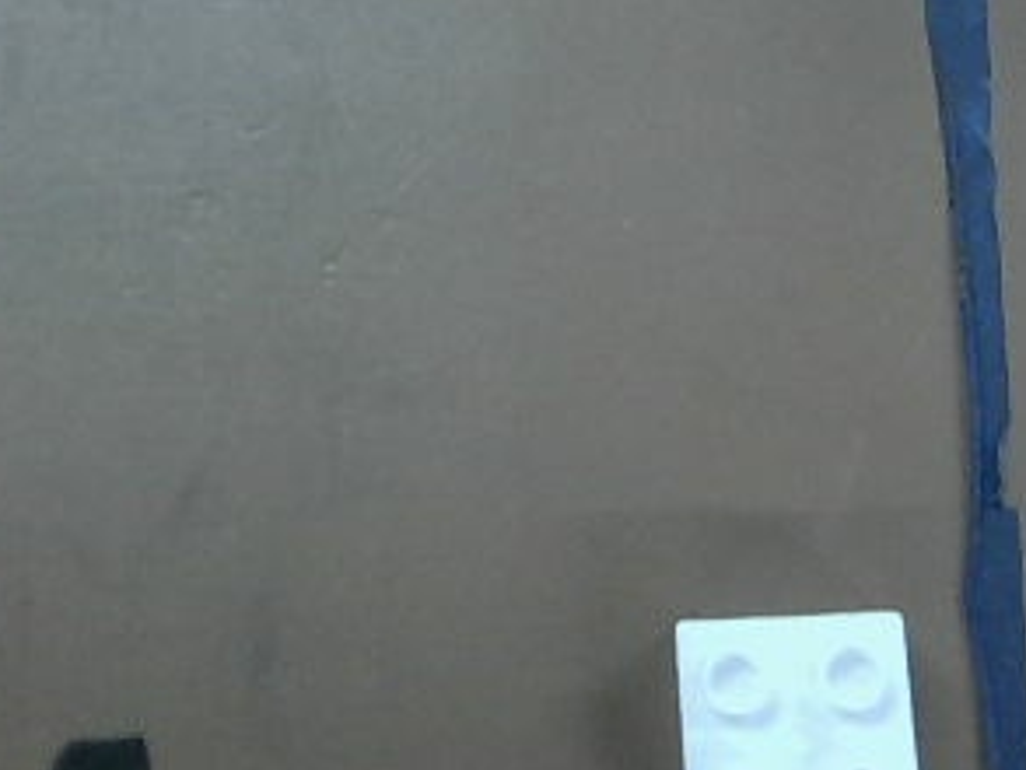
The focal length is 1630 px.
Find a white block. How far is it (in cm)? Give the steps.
Position in the image: (796, 701)
Edges: (685, 745), (912, 732)
Size in the image = sqrt((912 - 685)**2 + (745 - 732)**2) = 227 px
True size ~ 3.1 cm
Depth = focal length * true size / size in the image = 1630 * 3.1 / 227 = 22.3 cm
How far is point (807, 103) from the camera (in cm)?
26.6
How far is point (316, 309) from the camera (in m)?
0.265
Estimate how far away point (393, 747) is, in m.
0.248
